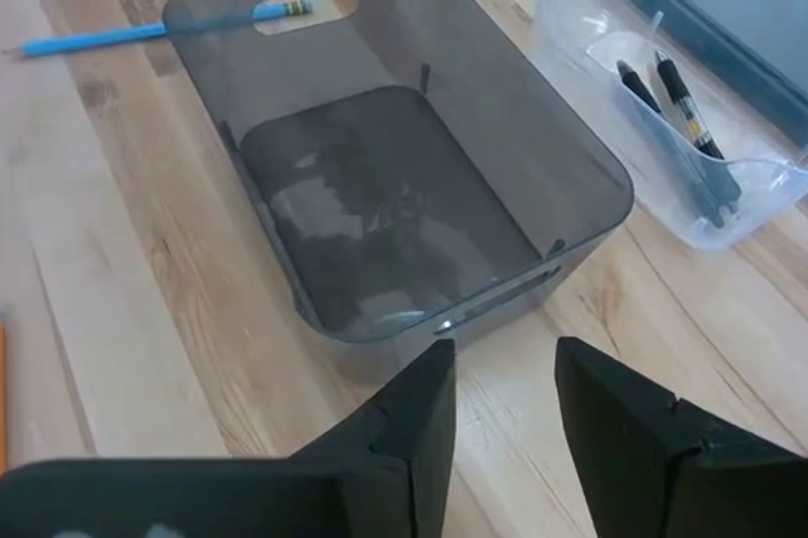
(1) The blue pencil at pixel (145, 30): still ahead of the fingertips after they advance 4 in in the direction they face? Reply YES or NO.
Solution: YES
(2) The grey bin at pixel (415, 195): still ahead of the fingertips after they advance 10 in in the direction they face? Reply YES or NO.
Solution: NO
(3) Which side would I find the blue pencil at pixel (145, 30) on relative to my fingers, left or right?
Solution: left
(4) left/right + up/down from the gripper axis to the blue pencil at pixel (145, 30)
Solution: left by 8.5 in / up by 3.6 in
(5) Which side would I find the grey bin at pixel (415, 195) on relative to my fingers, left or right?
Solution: left
